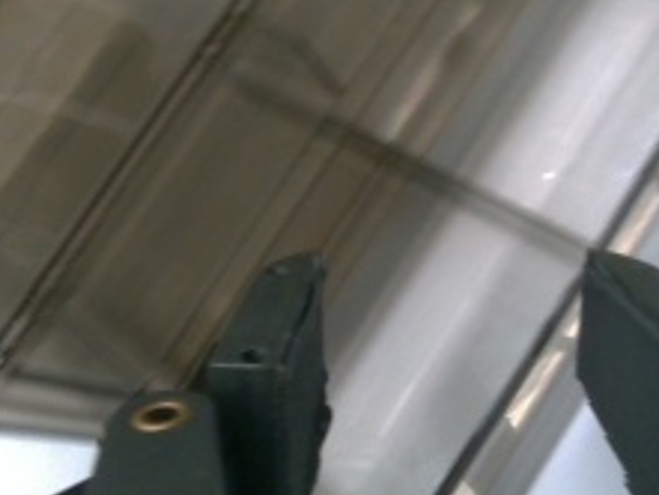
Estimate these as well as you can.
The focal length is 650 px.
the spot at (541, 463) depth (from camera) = 12.8 centimetres
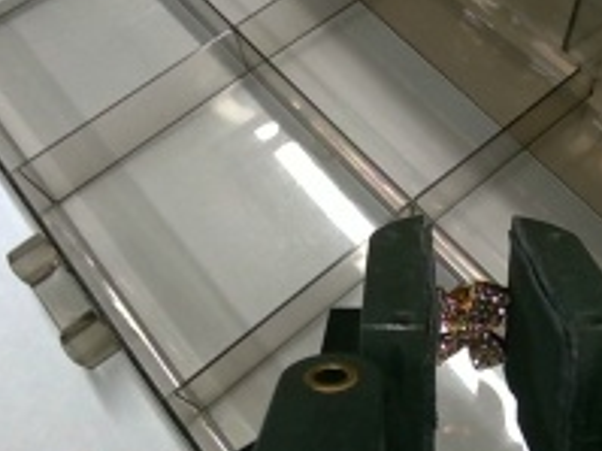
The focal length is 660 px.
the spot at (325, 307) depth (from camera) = 15.7 centimetres
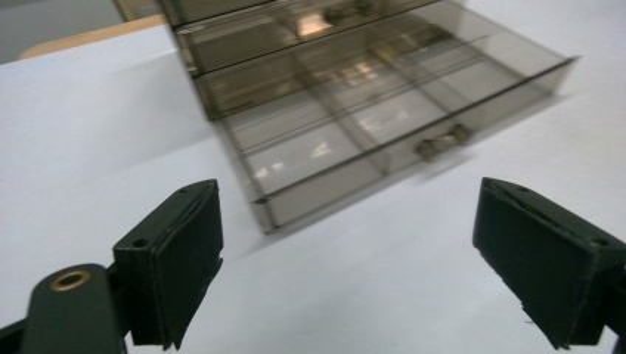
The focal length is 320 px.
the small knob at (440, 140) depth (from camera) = 18.7 centimetres
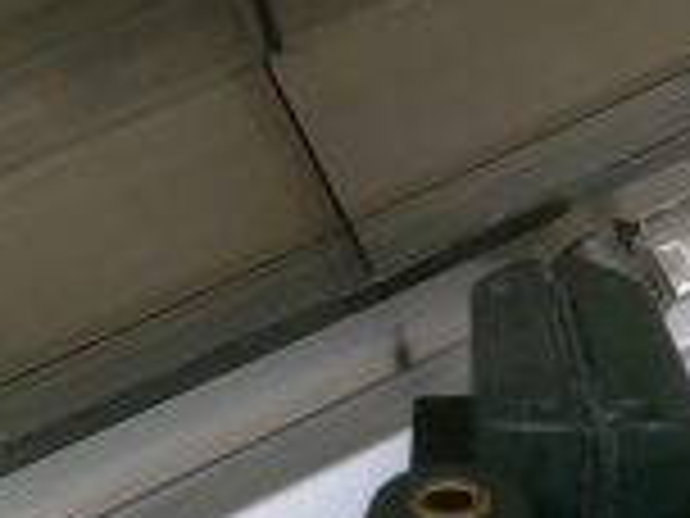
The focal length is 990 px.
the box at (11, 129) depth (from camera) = 9.1 centimetres
